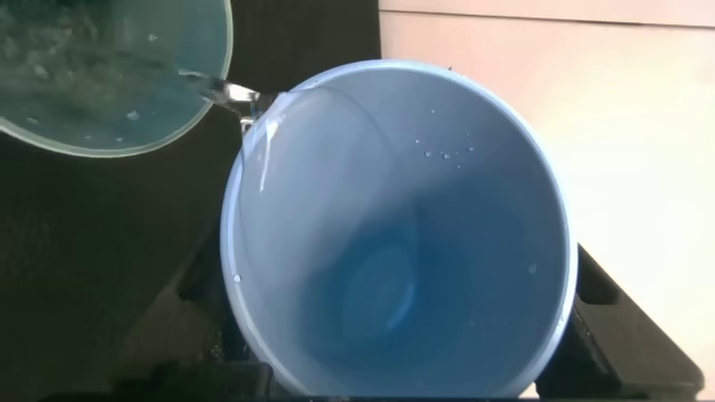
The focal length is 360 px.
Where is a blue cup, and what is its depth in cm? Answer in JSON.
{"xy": [398, 243], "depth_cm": 12.8}
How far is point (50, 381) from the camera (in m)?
0.199
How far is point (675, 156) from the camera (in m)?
0.280
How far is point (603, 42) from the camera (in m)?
0.284
